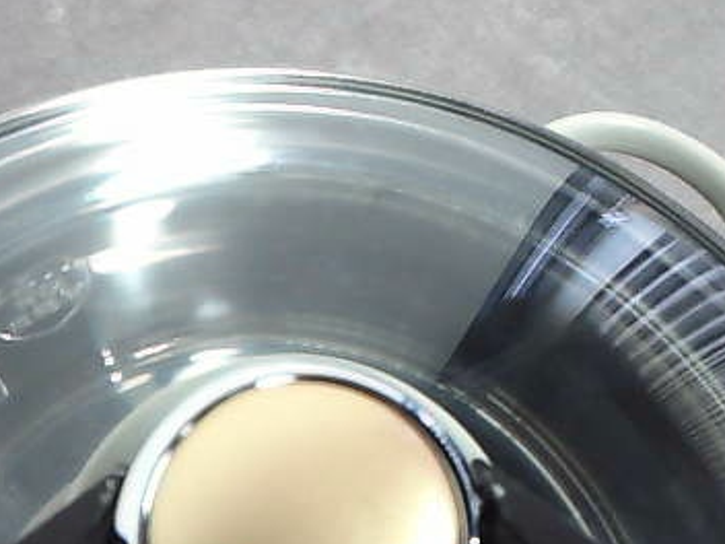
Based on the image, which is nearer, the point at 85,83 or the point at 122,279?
the point at 122,279

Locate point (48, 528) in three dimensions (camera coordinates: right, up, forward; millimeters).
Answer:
(-37, -30, 107)

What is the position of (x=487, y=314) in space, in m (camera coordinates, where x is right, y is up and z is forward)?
(0.026, -0.009, 0.201)

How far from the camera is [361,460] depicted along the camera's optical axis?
0.350ft

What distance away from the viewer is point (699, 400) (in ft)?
0.635

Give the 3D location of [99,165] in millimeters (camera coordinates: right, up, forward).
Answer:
(-53, 21, 185)

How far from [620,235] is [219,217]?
0.272ft

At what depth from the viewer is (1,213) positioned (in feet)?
0.592

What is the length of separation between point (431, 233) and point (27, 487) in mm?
99

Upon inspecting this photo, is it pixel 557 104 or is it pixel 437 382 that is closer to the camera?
pixel 437 382

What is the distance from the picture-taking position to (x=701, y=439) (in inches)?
7.61

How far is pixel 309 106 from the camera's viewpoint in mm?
193

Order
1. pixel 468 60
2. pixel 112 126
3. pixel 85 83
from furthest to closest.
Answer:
pixel 468 60, pixel 85 83, pixel 112 126

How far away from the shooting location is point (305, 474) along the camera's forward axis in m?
0.105

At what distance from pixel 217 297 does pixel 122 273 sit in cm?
2.0

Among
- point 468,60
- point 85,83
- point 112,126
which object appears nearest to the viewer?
point 112,126

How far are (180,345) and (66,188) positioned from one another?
40 millimetres

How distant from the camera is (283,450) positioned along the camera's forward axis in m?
0.106

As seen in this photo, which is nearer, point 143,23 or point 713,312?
point 713,312

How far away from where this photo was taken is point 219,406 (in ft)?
0.357

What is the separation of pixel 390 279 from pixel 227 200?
38mm

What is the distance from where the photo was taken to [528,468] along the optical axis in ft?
0.658

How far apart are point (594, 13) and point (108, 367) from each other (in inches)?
12.58
